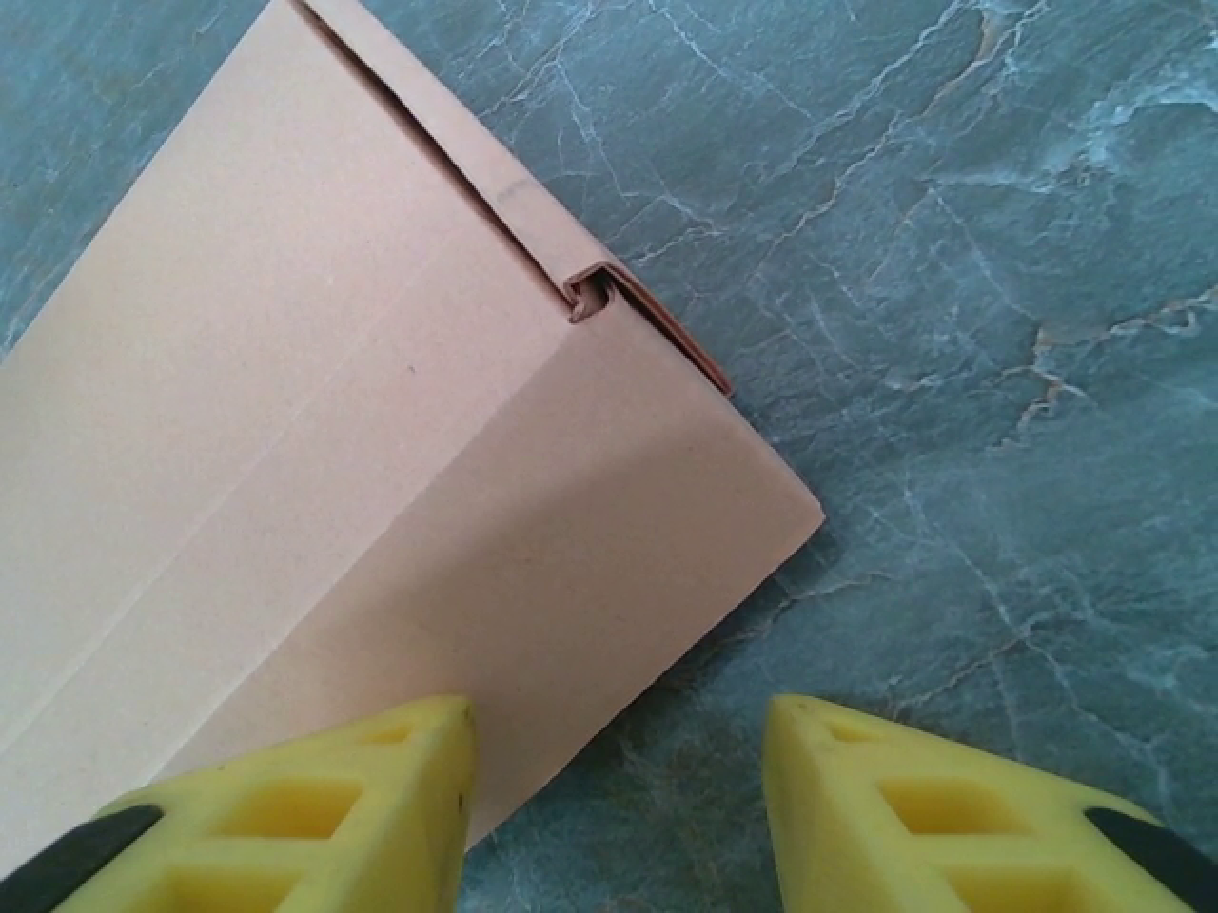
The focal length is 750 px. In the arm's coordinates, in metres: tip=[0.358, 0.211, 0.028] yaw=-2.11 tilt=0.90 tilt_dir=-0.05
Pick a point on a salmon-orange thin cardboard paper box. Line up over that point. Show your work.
Salmon-orange thin cardboard paper box: pixel (356, 446)
Spot straight below the gripper: (669, 725)
Error right in the picture ≈ -0.023 m
Error up in the picture ≈ 0.035 m
Picture right, in the arm's axes = (cos(yaw), sin(yaw)) = (cos(-2.11), sin(-2.11)) = (-0.513, -0.858)
Picture up, in the arm's axes = (-sin(yaw), cos(yaw)) = (0.858, -0.513)
Move = error right · picture right + error up · picture up = -0.023 · (-0.513, -0.858) + 0.035 · (0.858, -0.513) = (0.042, 0.002) m
Goal = tip + move = (0.358, 0.211) + (0.042, 0.002) = (0.400, 0.213) m
Distance to move = √(0.042² + 0.002²) = 0.042 m
Lined up to begin with (within 0.02 m)? 0.042 ≥ 0.02, so no
